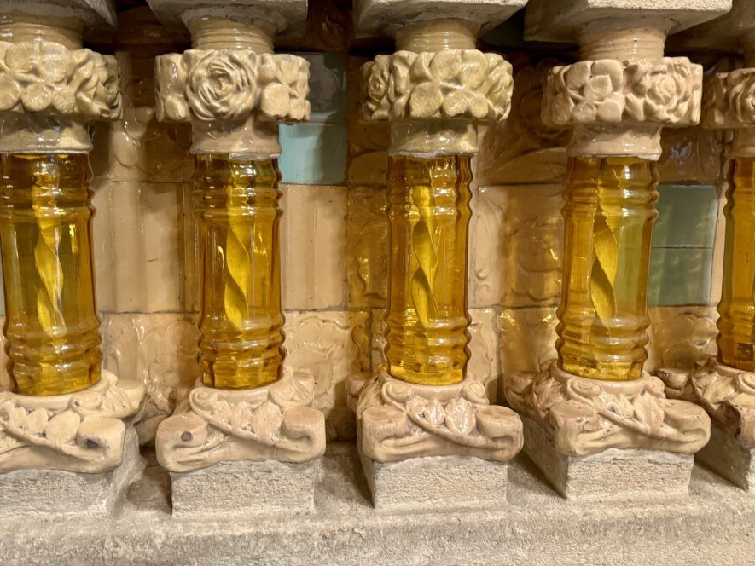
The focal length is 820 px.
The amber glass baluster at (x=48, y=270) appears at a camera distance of 907 millimeters.
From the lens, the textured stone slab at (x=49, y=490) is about 885 millimeters away.
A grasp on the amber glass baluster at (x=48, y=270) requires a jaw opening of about 99 millimeters.
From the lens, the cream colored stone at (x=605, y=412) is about 919 millimeters away.
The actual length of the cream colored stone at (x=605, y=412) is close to 232 millimeters.
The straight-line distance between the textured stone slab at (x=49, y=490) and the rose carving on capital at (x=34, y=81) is 435 millimeters.
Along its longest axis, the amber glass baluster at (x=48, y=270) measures 265 millimeters.
